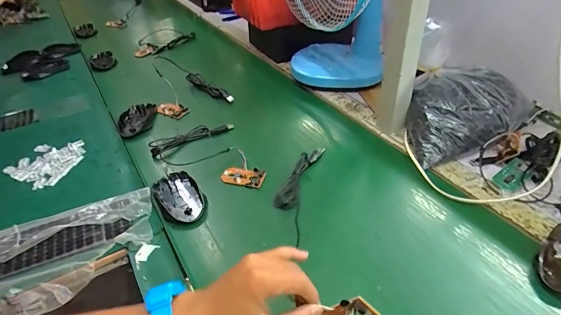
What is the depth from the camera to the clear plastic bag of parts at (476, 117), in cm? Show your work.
Opposite edges: (411, 149), (518, 88)
True size across the view: about 21.7 cm
Size in the image = sqrt((518 - 411)^2 + (149 - 88)^2) = 123 px
Focal length: about 370 px
Depth = focal length * true size / size in the image = 370 * 21.7 / 123 = 65.3 cm
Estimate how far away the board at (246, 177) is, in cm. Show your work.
Opposite edges: (222, 173), (264, 180)
True size across the view: about 6.9 cm
Size in the image = sqrt((264 - 222)^2 + (180 - 173)^2) = 43 px
Depth = focal length * true size / size in the image = 370 * 6.9 / 43 = 59.4 cm
